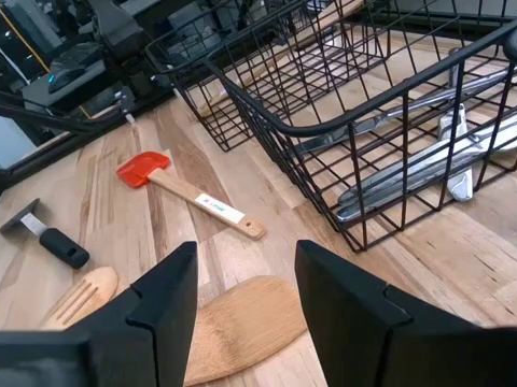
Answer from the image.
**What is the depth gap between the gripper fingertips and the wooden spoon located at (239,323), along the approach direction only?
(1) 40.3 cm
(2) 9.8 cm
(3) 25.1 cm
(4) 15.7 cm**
(2)

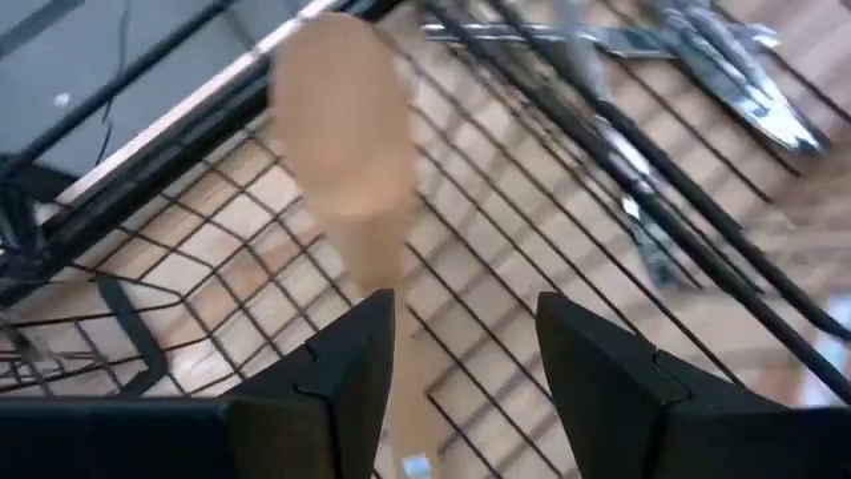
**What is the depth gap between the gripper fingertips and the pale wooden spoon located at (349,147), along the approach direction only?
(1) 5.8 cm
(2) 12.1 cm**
(1)

